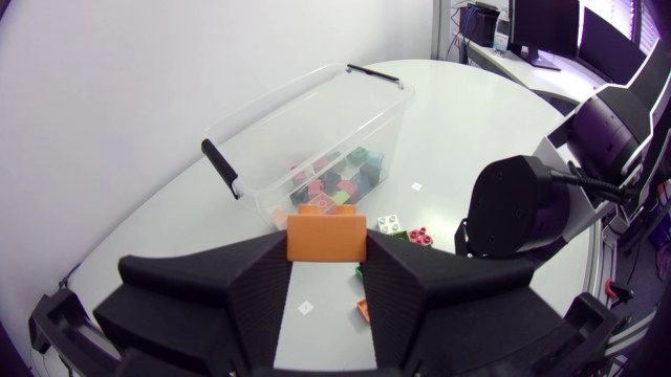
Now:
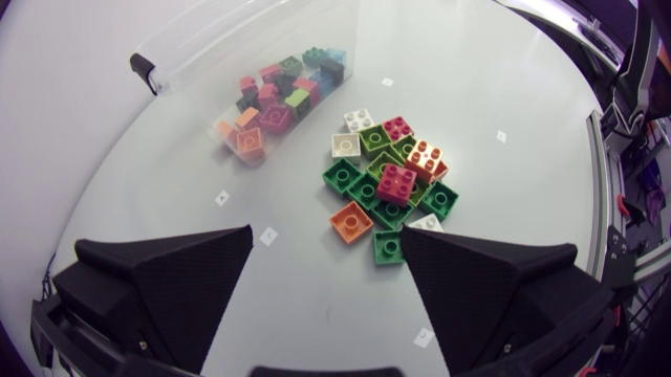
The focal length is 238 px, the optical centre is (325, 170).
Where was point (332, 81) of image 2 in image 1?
[370, 183]
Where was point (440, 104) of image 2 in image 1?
[458, 209]
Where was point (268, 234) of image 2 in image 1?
[306, 305]
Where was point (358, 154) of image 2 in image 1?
hidden
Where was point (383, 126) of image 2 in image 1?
[408, 233]
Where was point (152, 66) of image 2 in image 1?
[235, 174]
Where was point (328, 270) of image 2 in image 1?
[349, 338]
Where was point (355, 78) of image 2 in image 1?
[390, 180]
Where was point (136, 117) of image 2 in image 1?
[184, 169]
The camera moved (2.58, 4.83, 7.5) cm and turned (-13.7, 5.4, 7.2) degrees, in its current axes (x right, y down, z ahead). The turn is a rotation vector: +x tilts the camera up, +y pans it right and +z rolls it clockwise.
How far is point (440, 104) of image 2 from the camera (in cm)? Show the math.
Match in image 1: (458, 209)
Lens distortion: too large to triangulate
Depth by eye ≈ 31.4 cm
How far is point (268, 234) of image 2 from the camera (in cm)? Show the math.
Match in image 1: (306, 305)
Lens distortion: too large to triangulate
Depth by eye ≈ 25.3 cm
